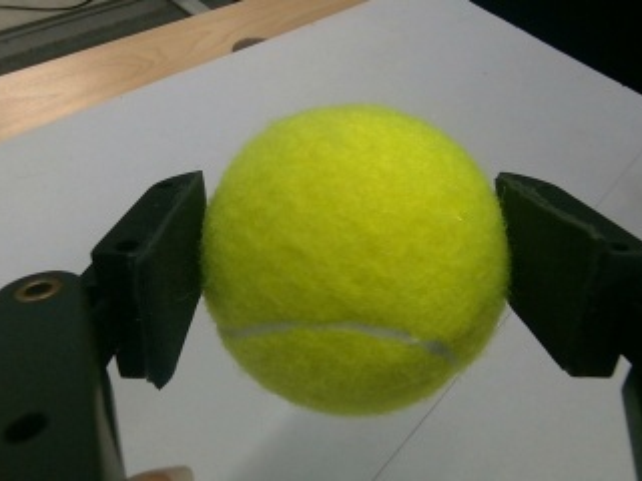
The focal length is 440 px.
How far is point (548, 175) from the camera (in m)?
0.338
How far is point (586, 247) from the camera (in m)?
0.078
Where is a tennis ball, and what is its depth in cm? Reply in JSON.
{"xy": [354, 241], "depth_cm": 7.1}
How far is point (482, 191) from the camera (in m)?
0.086
